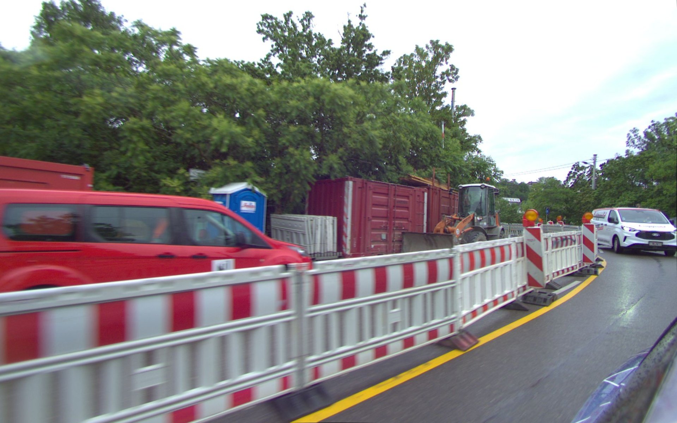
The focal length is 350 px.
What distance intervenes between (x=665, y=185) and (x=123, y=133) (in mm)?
40297

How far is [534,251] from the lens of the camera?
19.9 ft

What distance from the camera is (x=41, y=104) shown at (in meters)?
9.64

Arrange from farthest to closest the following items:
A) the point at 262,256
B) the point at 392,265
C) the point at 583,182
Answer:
the point at 583,182 → the point at 392,265 → the point at 262,256

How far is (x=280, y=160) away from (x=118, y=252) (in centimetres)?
661

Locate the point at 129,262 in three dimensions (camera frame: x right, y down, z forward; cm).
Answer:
(-261, 68, 448)

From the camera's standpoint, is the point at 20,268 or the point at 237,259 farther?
the point at 237,259

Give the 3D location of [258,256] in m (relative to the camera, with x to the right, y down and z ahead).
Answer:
(-1.19, 0.75, 5.54)

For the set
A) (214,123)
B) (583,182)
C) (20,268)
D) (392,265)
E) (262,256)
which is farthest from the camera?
(583,182)

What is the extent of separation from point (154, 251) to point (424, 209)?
10.0m

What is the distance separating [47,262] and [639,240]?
18402 mm

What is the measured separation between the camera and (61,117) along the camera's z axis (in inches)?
425

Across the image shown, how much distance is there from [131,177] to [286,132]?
5.76 m

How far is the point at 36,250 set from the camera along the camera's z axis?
3.93 meters

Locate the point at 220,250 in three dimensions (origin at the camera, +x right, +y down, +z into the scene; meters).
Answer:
(-1.68, 0.61, 5.17)

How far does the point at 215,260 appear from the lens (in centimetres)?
514

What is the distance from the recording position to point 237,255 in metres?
5.31

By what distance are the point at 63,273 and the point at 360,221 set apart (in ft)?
25.5

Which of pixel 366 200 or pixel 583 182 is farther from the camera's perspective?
pixel 583 182

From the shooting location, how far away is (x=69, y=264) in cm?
411

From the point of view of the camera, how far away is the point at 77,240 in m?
4.14

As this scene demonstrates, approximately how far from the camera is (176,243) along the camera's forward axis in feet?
15.9

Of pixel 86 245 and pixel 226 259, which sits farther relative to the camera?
pixel 226 259
